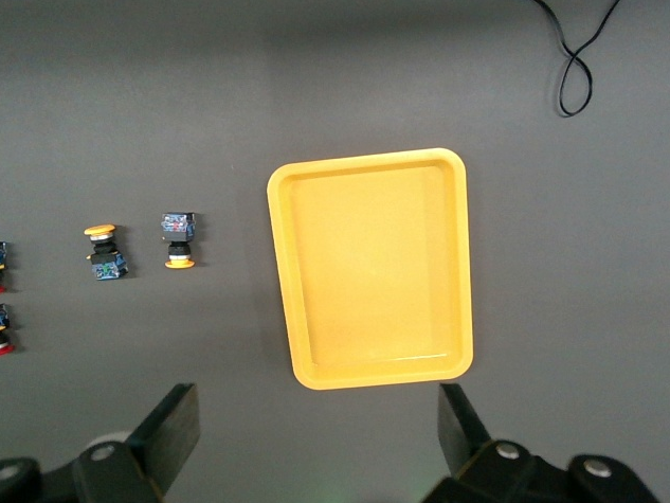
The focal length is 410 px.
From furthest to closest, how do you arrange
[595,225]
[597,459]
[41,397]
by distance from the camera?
[41,397]
[595,225]
[597,459]

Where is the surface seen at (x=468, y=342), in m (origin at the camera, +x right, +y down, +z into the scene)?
(0.193, 0.132, 0.589)

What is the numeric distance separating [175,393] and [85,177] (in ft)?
1.86

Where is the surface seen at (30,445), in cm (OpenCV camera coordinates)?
(-51.8, 33.0, 69.2)

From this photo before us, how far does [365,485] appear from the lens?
68.1 centimetres

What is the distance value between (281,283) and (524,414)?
0.44 m

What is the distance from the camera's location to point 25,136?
0.58m

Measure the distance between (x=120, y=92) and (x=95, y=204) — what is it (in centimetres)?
16.5

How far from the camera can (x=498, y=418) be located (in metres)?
0.64

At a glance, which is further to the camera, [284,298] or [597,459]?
[284,298]

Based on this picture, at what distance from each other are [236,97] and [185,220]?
7.21 inches

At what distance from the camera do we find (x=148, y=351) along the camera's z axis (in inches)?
25.45

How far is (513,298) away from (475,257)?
0.09m

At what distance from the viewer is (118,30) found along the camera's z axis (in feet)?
1.79

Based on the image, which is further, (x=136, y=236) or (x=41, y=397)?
(x=41, y=397)

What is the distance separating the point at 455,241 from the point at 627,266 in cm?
25.8

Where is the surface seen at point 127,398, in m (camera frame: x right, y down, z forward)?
(-0.340, 0.241, 0.666)

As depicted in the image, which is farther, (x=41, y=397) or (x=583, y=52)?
(x=41, y=397)

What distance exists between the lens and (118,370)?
2.153ft

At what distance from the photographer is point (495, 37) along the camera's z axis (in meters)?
0.53

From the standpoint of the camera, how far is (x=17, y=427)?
68.6 centimetres

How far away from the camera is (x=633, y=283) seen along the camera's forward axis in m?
0.59

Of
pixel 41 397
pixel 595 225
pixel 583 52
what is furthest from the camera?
pixel 41 397
